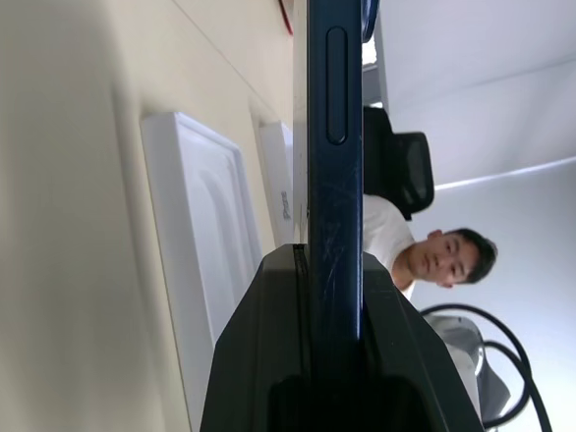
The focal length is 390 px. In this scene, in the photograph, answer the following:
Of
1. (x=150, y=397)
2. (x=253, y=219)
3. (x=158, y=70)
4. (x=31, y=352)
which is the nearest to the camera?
(x=31, y=352)

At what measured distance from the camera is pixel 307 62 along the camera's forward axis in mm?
66

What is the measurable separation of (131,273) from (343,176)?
0.13 metres

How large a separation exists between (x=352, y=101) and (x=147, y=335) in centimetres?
14.3

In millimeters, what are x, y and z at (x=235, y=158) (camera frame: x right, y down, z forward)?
(-40, -44, 293)

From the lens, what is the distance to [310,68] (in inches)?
2.54

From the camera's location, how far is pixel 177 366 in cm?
18.1

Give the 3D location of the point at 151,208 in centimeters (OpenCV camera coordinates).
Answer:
(-6.7, -0.4, 18.8)

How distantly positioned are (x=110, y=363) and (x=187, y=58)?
7.83 inches

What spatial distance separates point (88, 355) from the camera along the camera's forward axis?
5.20 inches

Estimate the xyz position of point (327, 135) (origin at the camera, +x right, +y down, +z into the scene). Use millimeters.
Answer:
(6, -13, 63)

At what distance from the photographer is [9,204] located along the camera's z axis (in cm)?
11.6

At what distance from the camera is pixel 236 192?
0.29 meters

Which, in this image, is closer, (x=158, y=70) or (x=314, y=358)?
(x=314, y=358)

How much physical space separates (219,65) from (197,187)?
0.14 metres

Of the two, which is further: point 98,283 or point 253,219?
point 253,219

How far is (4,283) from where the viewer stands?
109mm

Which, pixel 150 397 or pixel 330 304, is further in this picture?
pixel 150 397

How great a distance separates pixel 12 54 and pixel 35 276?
0.250ft

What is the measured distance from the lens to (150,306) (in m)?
0.17

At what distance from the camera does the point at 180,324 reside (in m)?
0.19

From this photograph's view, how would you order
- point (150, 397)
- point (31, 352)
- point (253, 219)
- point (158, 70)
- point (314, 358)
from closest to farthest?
point (314, 358) → point (31, 352) → point (150, 397) → point (158, 70) → point (253, 219)
